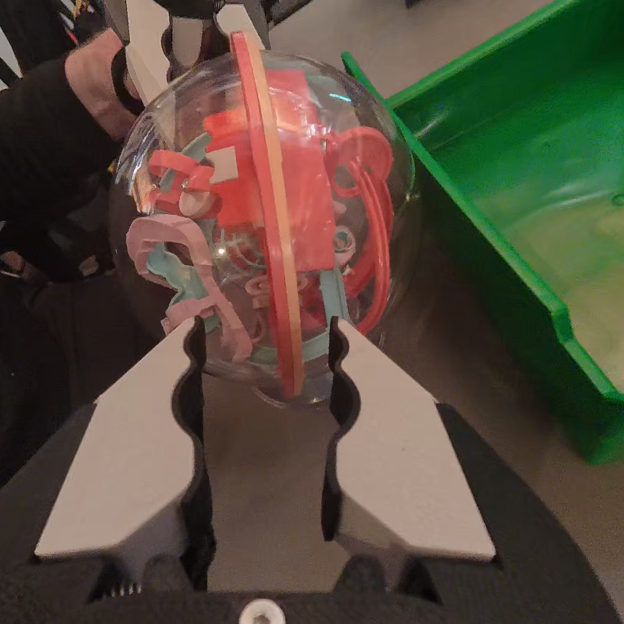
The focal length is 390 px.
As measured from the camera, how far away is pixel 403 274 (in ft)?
0.597

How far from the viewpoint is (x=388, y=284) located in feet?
0.540

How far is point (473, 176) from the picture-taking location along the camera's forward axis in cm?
31.6

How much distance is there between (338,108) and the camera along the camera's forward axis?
16.3 centimetres

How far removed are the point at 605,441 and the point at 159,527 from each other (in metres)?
0.156

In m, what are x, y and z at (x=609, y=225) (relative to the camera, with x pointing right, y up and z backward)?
(0.168, 0.047, -0.253)

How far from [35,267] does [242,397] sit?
469 millimetres

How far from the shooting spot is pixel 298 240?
13.8 centimetres

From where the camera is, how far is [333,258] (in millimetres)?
145

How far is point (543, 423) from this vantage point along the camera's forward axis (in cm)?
20.4

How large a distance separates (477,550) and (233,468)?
0.693 ft

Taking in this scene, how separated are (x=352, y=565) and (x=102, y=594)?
3.8cm

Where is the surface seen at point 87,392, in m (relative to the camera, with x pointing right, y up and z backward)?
(-0.233, -0.083, -0.365)

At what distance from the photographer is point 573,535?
172 mm

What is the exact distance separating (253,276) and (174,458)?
3.26 inches

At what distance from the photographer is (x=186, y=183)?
0.146 meters

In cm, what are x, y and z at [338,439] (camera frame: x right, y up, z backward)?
(0.5, -2.8, -8.1)

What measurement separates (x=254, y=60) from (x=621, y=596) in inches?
9.66
